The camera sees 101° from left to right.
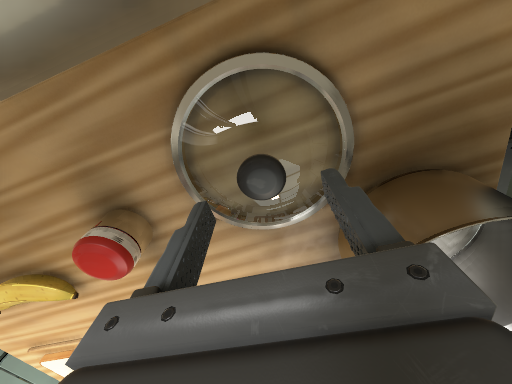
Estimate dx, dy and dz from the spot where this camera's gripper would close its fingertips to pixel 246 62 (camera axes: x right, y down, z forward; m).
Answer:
(-0.014, -0.107, 0.015)

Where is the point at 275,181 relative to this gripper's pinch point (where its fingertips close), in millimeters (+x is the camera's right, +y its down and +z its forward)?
(10, -12, 17)

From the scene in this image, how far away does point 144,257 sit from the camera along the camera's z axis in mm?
302

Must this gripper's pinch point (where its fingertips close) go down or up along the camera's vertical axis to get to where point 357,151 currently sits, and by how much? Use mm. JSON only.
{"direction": "up", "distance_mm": 45}

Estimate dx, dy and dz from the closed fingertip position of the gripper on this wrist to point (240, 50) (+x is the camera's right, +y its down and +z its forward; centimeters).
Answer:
(-1.9, -12.2, 2.2)

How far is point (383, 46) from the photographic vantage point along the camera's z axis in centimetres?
17.3

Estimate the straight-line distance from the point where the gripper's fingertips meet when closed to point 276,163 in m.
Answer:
0.030

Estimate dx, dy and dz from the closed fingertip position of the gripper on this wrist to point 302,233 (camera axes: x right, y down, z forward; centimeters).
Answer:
(5.4, 4.9, 11.9)

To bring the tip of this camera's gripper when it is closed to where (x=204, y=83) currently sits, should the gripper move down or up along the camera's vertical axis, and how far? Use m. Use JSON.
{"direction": "up", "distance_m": 0.095}

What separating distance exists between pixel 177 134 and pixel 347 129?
157 mm

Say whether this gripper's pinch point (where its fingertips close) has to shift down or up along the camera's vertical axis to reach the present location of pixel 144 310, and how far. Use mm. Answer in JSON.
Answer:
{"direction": "down", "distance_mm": 35}

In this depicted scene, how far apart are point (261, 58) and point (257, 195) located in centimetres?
10.9

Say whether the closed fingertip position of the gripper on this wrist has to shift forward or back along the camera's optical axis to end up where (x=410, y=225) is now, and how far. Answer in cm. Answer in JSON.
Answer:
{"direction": "forward", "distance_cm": 2.1}

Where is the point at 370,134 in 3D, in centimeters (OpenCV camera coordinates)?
(11.2, -5.6, 20.8)

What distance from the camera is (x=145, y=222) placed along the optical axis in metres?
0.262

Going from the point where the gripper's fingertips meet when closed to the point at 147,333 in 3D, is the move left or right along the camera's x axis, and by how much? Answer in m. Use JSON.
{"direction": "left", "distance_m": 0.038}

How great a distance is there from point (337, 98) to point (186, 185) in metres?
0.168

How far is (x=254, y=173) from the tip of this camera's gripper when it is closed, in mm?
24

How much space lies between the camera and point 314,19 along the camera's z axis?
16.5 centimetres

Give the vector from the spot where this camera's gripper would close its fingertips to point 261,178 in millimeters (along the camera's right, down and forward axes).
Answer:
(-2, -15, 16)
